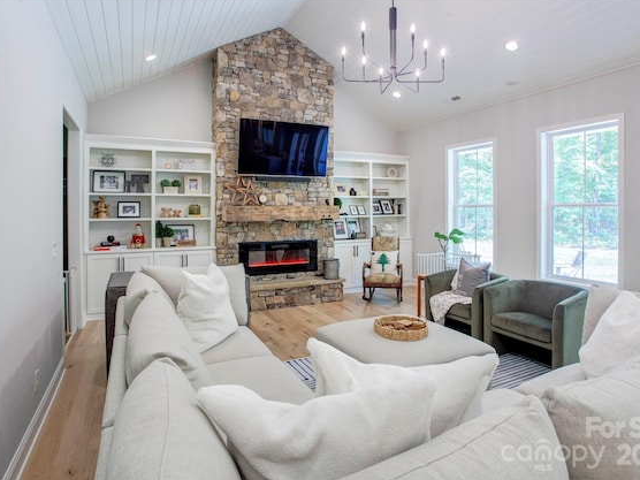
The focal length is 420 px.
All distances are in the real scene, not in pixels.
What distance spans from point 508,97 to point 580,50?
1.23 metres

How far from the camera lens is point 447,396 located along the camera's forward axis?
99 centimetres

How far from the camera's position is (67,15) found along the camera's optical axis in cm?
313

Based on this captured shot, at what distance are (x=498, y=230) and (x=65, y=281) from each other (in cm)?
523

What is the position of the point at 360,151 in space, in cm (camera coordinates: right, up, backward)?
(72, 155, -727)

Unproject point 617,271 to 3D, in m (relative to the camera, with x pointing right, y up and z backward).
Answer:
(3.16, -0.33, -4.31)

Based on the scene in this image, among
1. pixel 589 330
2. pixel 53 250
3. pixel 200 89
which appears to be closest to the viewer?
pixel 589 330

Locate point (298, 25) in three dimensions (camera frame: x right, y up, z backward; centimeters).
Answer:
(-29, 299, -585)

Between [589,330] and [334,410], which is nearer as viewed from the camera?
[334,410]

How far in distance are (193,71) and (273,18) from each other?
1.37 m

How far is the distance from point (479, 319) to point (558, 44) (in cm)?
293

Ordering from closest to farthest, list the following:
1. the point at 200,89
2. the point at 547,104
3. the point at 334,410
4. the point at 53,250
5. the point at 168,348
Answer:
the point at 334,410
the point at 168,348
the point at 53,250
the point at 547,104
the point at 200,89

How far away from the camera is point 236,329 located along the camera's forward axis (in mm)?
2935

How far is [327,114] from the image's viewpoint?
21.0ft

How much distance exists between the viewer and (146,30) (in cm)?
401

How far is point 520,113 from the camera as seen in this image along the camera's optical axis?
5.25 m

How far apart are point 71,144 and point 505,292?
4852 mm

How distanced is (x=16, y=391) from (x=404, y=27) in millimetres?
4934

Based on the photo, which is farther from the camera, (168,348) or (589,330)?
(589,330)

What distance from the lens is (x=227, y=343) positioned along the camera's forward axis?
2719mm

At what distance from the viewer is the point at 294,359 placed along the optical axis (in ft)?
12.3

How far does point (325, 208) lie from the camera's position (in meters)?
6.22

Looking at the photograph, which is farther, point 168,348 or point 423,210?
point 423,210
